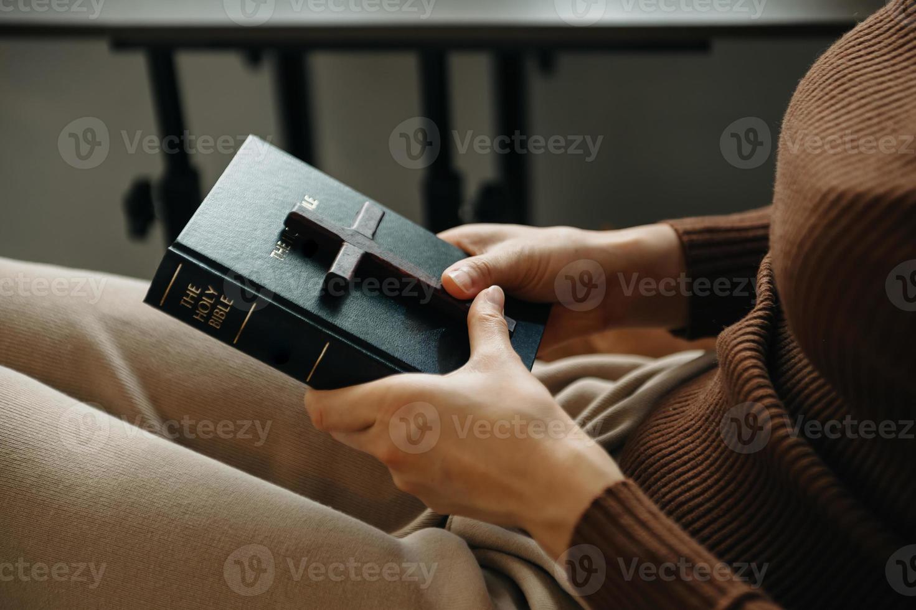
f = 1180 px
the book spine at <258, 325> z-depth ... 0.55 m
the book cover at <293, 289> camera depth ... 0.56 m
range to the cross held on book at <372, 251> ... 0.60 m
